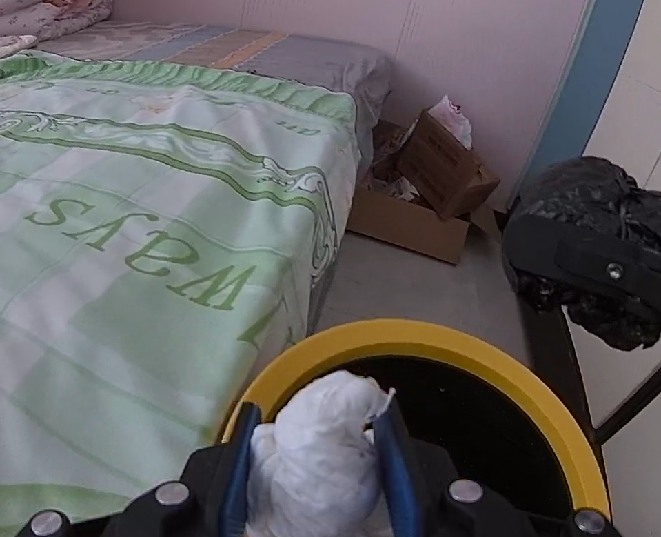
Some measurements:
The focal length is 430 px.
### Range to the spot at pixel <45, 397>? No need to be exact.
20 cm.

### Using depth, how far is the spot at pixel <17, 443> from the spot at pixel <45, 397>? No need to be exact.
3 cm.

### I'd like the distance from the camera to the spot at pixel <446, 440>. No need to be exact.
35 cm.

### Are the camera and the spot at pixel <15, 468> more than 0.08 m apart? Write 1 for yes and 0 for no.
1

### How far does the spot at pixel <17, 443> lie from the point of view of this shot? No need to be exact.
17 cm.

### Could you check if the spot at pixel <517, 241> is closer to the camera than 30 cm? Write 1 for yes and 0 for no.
1

